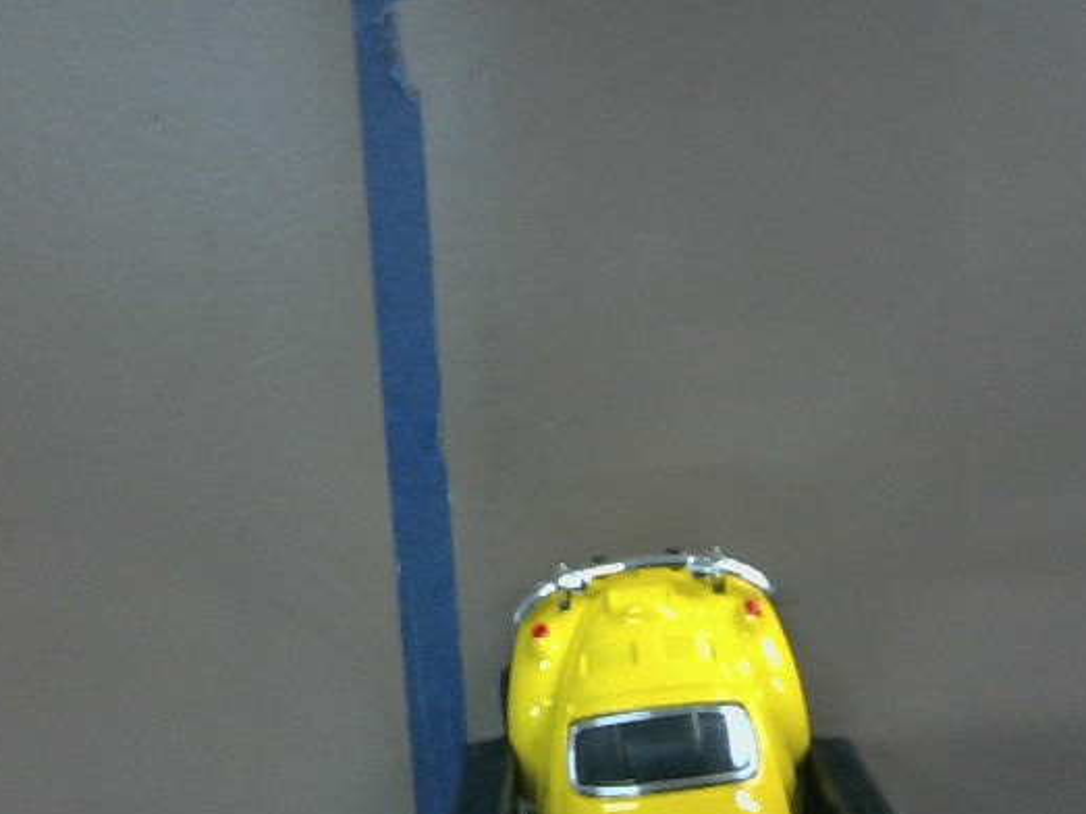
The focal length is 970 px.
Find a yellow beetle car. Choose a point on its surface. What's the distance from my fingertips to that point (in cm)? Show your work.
Where the fingertips would meet: at (658, 794), depth ≈ 16.0 cm
Yellow beetle car: at (655, 700), depth ≈ 13.7 cm
Ahead = object depth - fingertip depth = 13.7 - 16.0 = -2.3 cm
Right of the fingertips ≈ -0.2 cm
Down from the fingertips ≈ -2.2 cm
Straight-line distance = sqrt(ahead^2 + right^2 + down^2) = sqrt((-2.3)^2 + (-0.2)^2 + (-2.2)^2) = 3.2 cm
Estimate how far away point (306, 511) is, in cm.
16.6
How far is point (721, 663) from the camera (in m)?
0.142
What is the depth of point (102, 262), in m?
0.162
